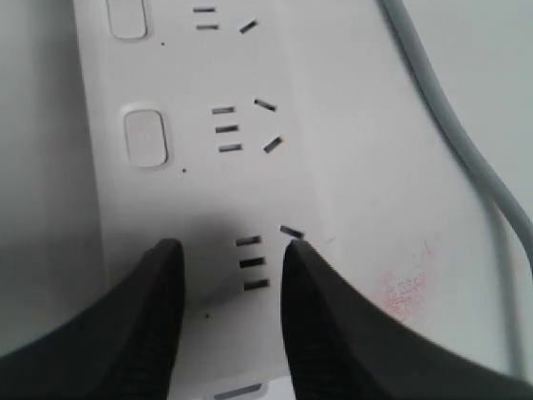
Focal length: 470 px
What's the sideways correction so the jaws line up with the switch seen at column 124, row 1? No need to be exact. left by 4cm
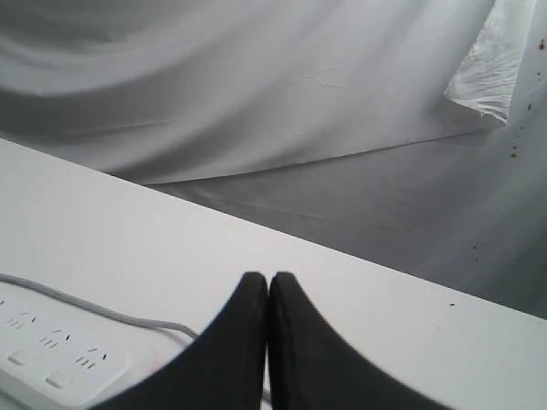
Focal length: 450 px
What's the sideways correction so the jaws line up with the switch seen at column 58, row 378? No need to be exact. left by 16cm
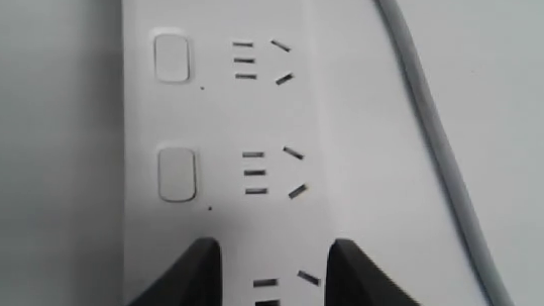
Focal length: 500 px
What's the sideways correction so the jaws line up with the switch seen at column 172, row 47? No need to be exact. left by 3cm
